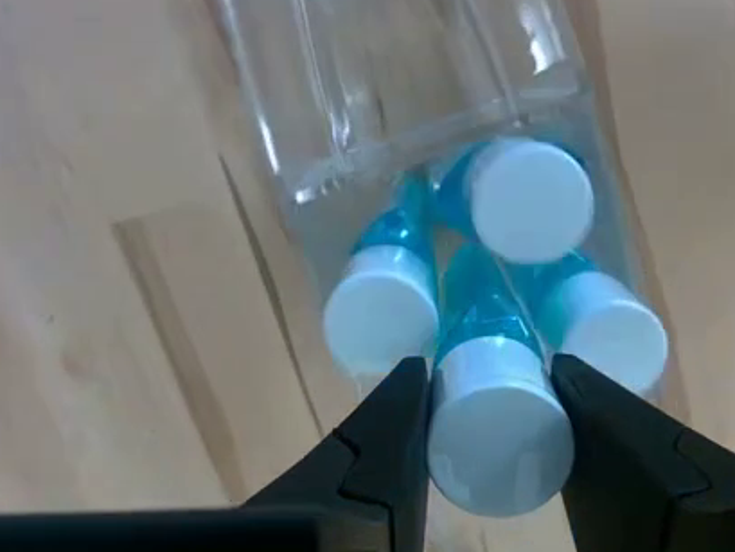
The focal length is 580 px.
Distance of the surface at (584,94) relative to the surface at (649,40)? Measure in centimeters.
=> 2.6 cm
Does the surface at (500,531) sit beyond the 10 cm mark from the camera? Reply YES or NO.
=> YES
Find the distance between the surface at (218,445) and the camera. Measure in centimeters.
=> 23.5 cm
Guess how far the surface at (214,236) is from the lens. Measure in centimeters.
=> 21.0 cm
